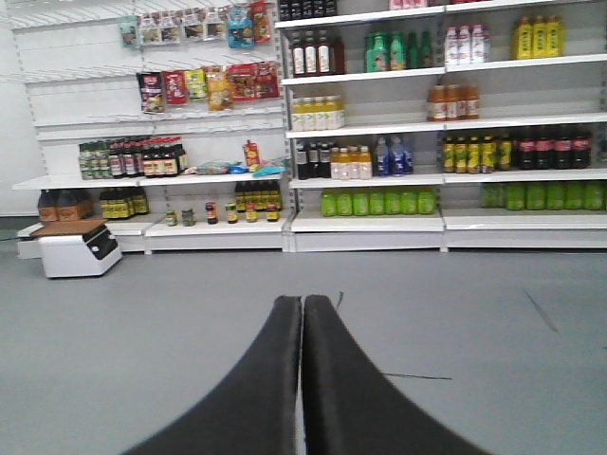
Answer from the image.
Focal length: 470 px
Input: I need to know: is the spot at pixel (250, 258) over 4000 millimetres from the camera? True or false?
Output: False
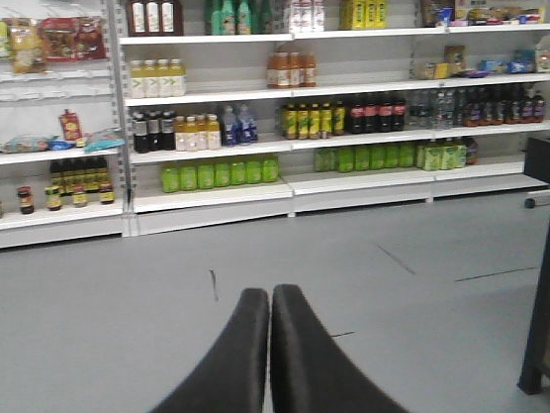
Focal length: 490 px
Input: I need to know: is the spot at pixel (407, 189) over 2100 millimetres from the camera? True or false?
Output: True
